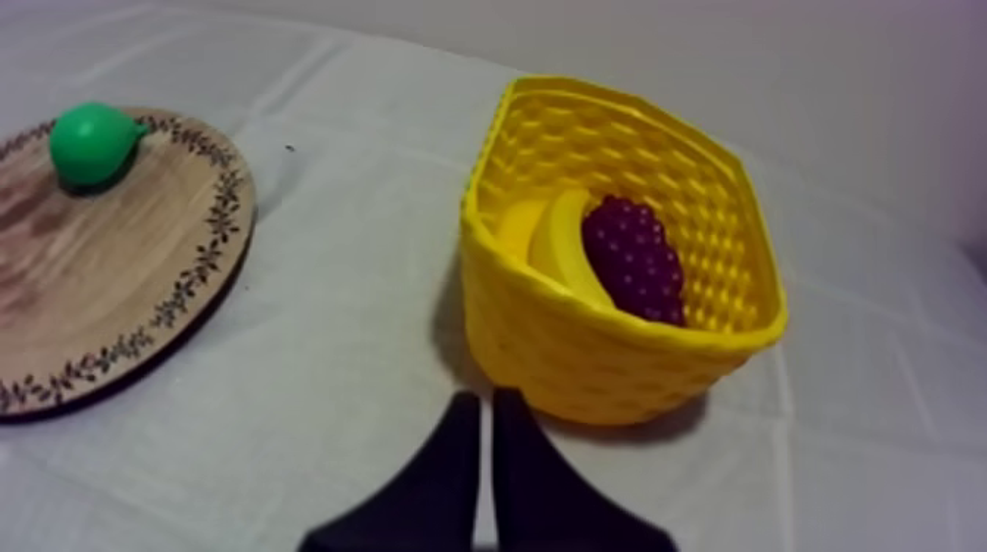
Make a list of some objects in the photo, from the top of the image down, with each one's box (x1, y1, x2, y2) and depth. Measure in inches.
- yellow basket: [460, 76, 787, 424], 10.3 in
- green toy fruit: [50, 103, 147, 188], 12.6 in
- round wooden board: [0, 109, 256, 420], 11.2 in
- purple toy grapes: [582, 195, 686, 327], 14.6 in

